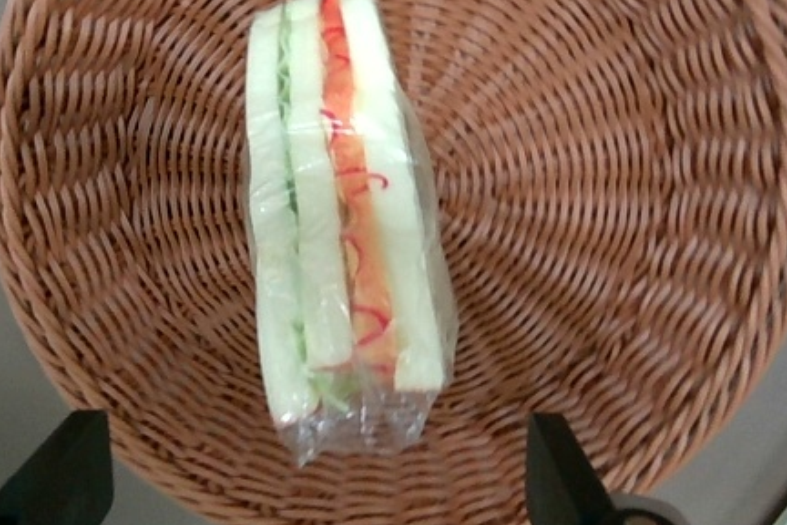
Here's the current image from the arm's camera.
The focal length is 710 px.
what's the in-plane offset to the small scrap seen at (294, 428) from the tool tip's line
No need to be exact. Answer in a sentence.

The camera can't see the small scrap from here.

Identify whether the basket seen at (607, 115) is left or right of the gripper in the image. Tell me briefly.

The basket seen at (607, 115)? right.

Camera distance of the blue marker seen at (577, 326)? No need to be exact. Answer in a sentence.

I don't see the blue marker anywhere in the frame.

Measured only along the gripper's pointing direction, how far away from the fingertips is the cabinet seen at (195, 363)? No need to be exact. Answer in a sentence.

I can't see the cabinet here.

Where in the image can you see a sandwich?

(343, 234)

